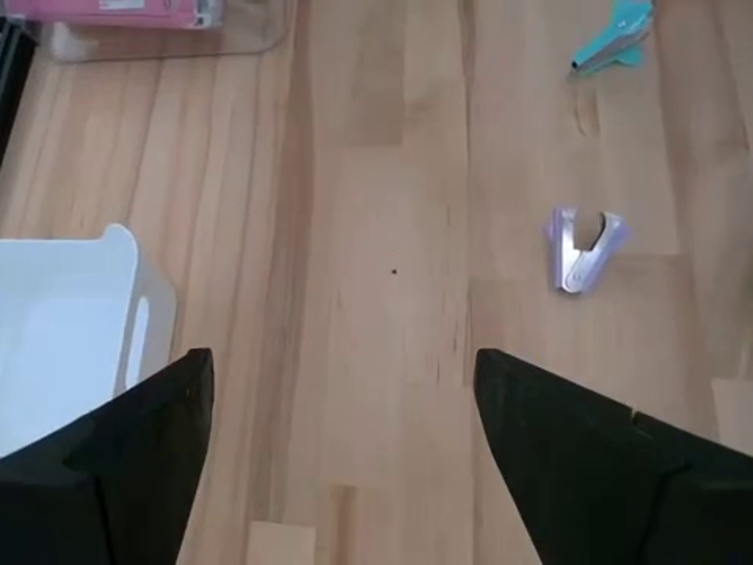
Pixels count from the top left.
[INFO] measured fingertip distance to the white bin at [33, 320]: 34.6 centimeters.
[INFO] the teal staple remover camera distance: 36.0 centimeters.
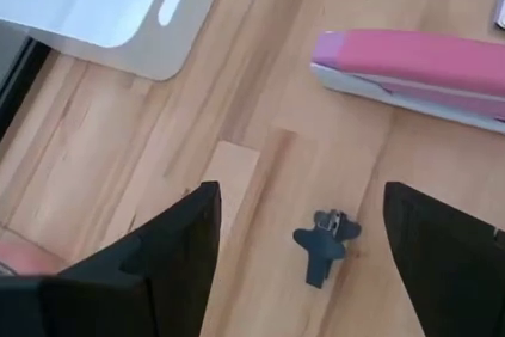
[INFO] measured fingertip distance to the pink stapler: 17.8 centimeters.
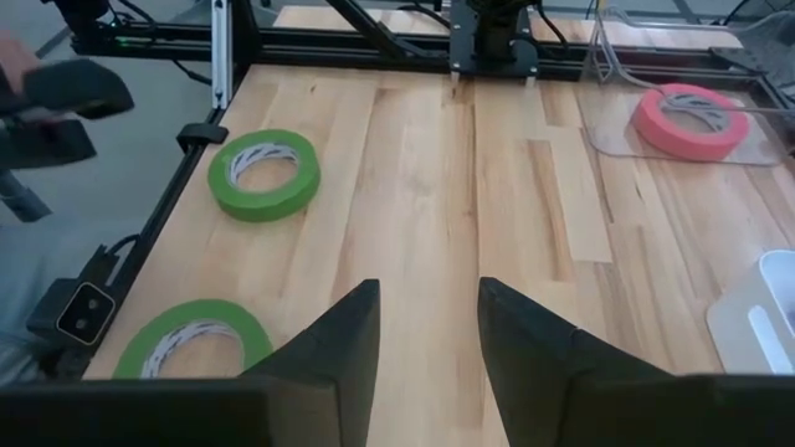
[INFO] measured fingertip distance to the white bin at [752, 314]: 33.8 centimeters.
